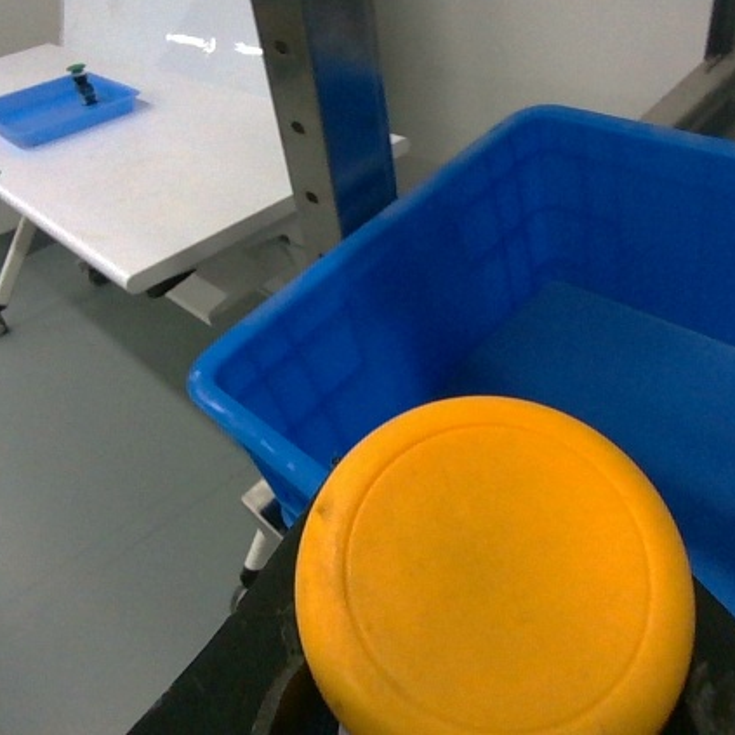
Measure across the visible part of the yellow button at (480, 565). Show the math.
Physical size ≈ 3.8 cm
Edges: (296, 565), (688, 565)
Size in pixels = 688 - 296 = 392 px
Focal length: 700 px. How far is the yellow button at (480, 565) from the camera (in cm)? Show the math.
Depth = focal length × physical size / size in pixels = 700 × 3.8 / 392 = 6.8 cm
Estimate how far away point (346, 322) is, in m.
0.439
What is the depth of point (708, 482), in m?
0.438
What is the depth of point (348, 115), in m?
0.436
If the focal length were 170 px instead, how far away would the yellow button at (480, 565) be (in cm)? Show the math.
Depth = focal length × physical size / size in pixels = 170 × 3.8 / 392 = 1.6 cm
